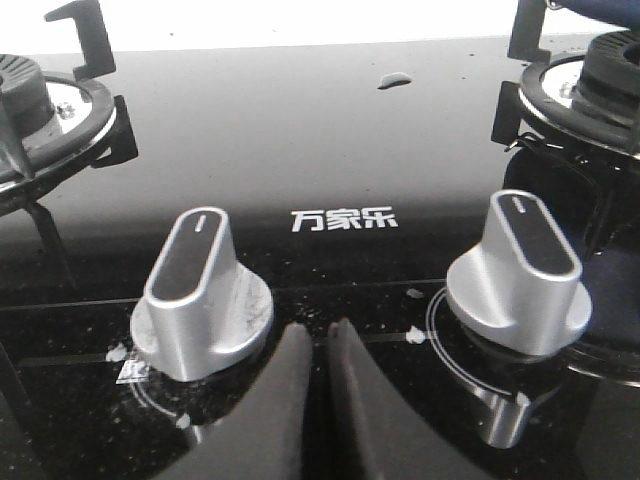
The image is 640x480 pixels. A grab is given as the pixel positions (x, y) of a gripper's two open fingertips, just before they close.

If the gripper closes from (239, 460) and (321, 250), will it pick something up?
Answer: No

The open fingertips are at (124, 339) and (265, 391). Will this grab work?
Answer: Yes

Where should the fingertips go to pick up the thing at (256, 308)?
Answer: [[100, 360], [305, 304]]

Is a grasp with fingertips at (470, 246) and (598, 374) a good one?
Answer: Yes

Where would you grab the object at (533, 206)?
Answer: [[407, 290], [620, 316]]

